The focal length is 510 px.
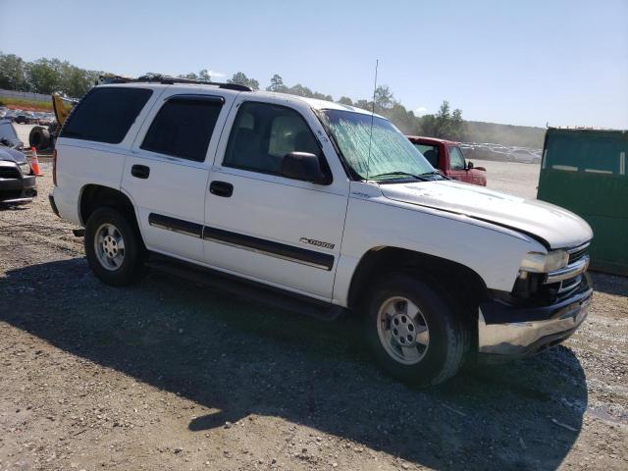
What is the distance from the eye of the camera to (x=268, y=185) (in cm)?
407

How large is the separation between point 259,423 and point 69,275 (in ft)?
11.5

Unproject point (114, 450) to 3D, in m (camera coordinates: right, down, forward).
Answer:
(-1.11, 1.20, 2.84)

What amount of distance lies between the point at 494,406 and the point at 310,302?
153cm

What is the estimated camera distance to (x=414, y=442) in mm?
3084

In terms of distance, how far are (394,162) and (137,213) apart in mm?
2498

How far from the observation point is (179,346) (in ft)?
13.7

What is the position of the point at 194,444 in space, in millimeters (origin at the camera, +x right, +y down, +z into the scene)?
(-686, 1201, 2936)

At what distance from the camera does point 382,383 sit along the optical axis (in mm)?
3752

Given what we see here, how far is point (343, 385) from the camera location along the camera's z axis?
3701 millimetres

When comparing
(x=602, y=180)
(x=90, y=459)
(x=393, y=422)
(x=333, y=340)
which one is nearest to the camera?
(x=90, y=459)

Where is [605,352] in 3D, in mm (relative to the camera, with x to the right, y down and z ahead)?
(2644, 1062, 4617)

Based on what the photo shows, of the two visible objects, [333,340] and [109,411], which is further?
[333,340]

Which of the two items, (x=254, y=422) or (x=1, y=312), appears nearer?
(x=254, y=422)

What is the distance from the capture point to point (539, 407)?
11.8ft

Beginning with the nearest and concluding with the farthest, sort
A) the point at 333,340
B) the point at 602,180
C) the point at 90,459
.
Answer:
the point at 90,459 → the point at 333,340 → the point at 602,180

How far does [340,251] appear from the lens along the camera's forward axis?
3.79 m

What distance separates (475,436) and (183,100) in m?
3.75

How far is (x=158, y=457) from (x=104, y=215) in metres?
3.05

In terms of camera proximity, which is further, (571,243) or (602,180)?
(602,180)

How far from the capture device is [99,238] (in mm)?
5359

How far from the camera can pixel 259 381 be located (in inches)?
145

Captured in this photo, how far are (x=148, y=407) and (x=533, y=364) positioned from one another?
3.06 meters
